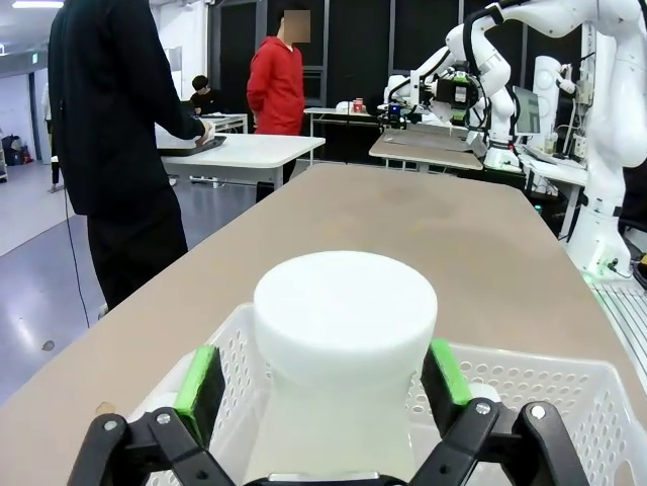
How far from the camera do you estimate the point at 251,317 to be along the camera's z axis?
0.853ft

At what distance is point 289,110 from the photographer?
237.3cm

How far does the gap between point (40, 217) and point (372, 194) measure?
12.938ft

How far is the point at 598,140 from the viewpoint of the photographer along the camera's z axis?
661mm

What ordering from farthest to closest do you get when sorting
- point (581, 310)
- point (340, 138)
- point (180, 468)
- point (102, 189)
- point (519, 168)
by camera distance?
point (340, 138) > point (519, 168) > point (102, 189) > point (581, 310) > point (180, 468)

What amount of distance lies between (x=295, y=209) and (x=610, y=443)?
1.990 ft

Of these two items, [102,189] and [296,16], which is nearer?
[102,189]

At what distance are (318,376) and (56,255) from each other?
3.162m

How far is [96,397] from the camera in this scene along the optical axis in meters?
0.248

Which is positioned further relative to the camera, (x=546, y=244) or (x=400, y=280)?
(x=546, y=244)

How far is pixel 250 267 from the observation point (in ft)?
1.528

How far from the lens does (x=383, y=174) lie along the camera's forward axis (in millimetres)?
953

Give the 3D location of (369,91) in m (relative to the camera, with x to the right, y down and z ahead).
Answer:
(0.633, -2.090, 4.538)

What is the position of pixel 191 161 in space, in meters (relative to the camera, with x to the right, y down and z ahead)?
(-0.432, -0.290, 1.139)

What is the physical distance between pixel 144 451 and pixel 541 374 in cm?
23.8

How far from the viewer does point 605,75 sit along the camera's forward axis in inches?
119.73

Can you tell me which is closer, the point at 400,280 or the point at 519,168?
the point at 400,280

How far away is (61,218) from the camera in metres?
3.140

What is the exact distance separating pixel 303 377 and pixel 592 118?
3.129ft

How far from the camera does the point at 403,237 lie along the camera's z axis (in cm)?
57.6

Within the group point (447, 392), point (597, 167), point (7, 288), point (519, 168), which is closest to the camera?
point (447, 392)

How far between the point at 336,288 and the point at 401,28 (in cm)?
501.6

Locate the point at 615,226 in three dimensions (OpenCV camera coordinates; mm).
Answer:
(723, -56, 695)
